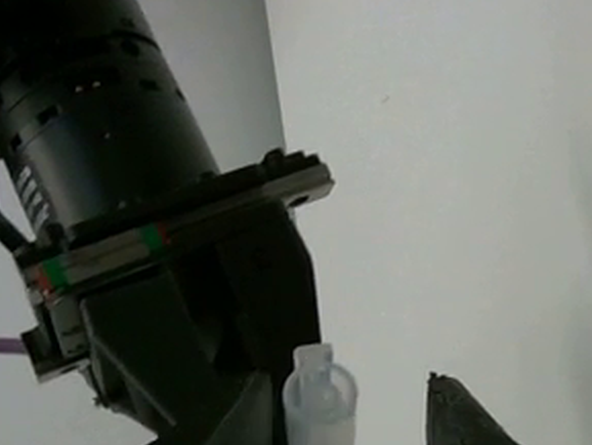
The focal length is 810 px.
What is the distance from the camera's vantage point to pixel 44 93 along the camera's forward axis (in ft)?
0.75

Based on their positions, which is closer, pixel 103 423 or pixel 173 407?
pixel 173 407

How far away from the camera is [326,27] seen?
2.298 ft

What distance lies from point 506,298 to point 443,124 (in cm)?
12.7

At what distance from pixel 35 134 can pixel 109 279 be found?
0.199 feet

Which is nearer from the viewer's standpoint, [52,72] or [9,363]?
[52,72]

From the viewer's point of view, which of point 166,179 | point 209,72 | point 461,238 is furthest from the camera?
point 209,72

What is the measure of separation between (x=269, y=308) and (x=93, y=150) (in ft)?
0.23

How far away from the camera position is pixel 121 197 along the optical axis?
8.55 inches

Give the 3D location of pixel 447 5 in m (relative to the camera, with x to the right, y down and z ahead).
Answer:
(0.095, -0.134, 0.505)

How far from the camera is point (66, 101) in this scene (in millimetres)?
226

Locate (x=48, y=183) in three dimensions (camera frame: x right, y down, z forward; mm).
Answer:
(-66, -10, 224)

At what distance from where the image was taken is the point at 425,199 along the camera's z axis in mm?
531

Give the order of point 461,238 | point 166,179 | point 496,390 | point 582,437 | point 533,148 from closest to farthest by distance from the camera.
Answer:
point 166,179, point 582,437, point 533,148, point 496,390, point 461,238

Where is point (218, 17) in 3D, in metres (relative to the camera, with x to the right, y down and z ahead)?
(-0.083, -0.222, 0.913)

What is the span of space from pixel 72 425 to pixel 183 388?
573 mm

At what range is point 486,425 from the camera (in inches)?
4.37

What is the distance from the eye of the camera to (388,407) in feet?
1.92

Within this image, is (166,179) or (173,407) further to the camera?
(166,179)

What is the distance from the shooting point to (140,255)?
189mm

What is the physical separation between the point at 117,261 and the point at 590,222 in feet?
0.85

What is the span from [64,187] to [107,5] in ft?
0.19

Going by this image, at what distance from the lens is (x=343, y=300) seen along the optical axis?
2.191ft
